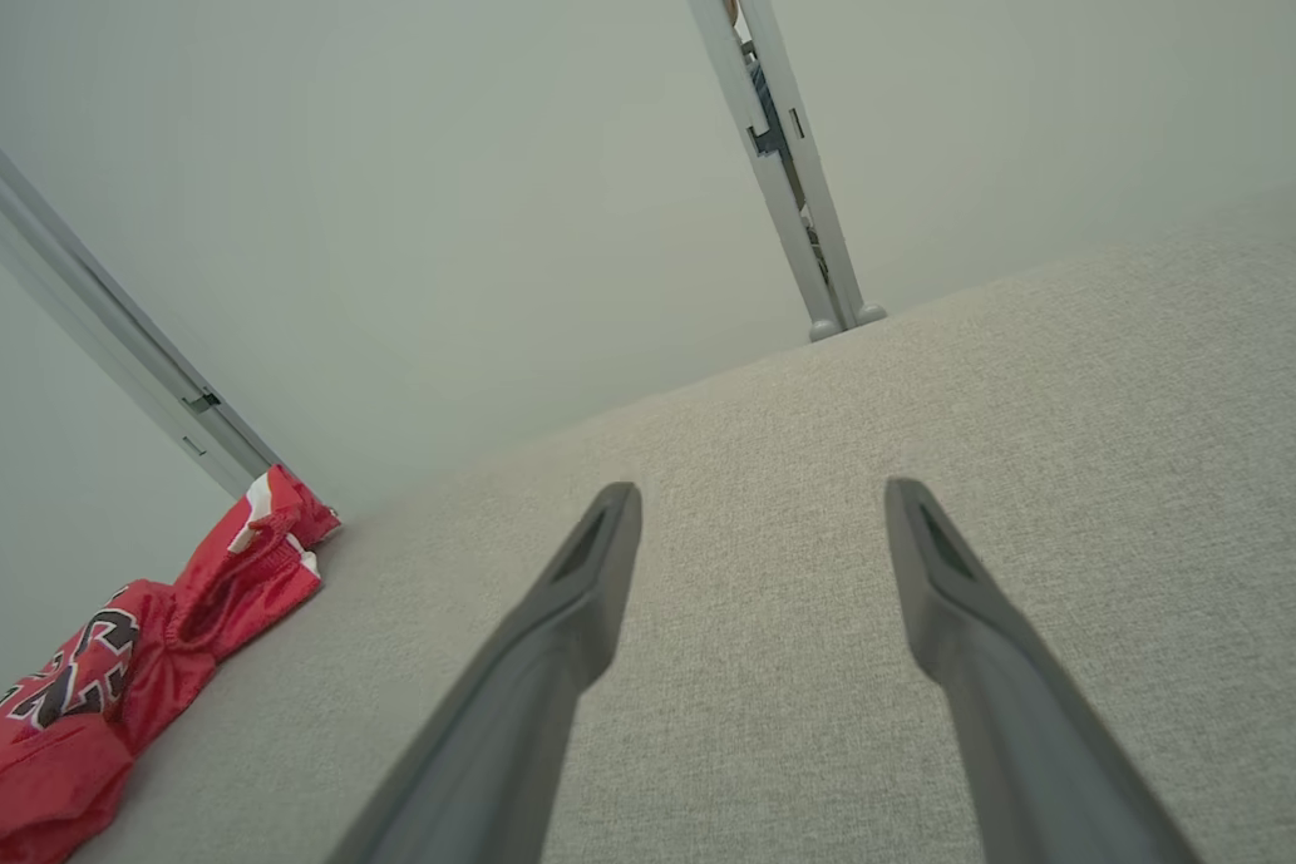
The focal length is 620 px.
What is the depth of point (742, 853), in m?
0.21
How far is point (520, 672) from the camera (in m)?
0.07
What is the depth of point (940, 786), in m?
0.20
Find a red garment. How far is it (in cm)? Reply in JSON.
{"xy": [246, 559], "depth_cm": 48.4}
